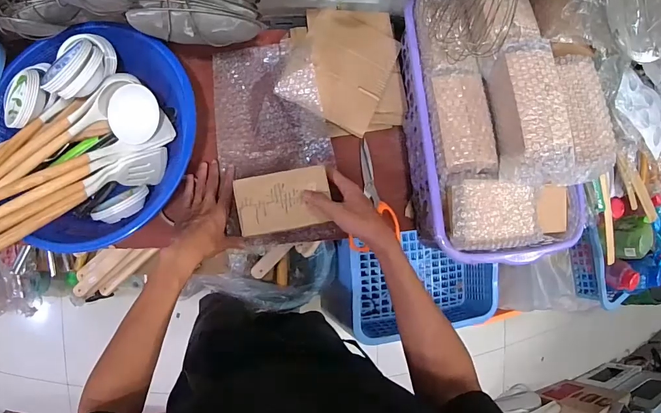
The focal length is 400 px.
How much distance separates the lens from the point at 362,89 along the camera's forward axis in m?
0.646

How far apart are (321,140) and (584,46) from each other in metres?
0.446

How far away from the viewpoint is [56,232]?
1.507 feet

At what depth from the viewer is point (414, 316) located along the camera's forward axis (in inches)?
19.26

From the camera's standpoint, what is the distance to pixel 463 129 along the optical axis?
20.61 inches

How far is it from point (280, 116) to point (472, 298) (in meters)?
0.778

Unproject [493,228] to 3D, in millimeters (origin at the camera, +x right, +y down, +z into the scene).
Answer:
(225, 36, 522)

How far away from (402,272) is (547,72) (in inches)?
12.87

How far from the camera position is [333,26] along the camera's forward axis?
2.195 feet

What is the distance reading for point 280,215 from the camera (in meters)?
0.555

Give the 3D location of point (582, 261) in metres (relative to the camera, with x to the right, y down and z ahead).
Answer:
(0.704, 0.179, 0.950)

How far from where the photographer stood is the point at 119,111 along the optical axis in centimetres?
51.4

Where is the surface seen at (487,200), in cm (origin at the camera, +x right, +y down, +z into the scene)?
(21.7, -0.1, 52.4)

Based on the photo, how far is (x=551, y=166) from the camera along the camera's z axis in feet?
1.482

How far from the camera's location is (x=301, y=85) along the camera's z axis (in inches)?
23.79
